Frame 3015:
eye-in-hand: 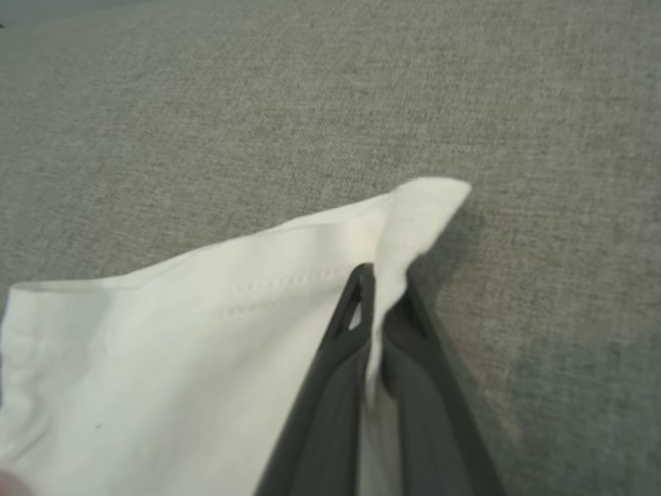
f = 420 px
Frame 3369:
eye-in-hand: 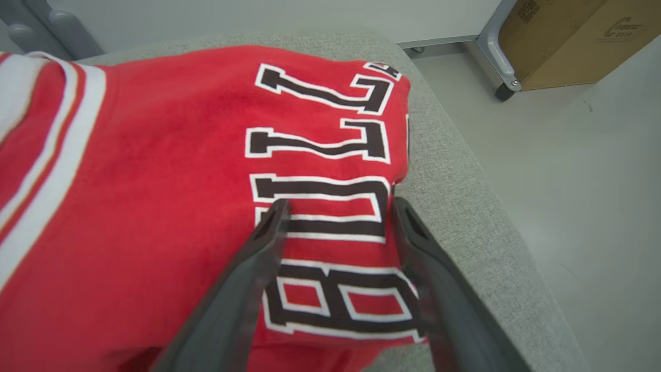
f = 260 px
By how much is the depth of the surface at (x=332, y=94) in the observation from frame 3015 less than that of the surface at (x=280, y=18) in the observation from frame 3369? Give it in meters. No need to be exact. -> 0.34 m
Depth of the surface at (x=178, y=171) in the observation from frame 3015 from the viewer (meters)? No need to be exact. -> 0.14 m
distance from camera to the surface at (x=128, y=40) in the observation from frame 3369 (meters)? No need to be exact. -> 0.44 m
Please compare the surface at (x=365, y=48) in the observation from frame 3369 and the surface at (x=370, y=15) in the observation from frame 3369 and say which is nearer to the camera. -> The surface at (x=365, y=48) in the observation from frame 3369
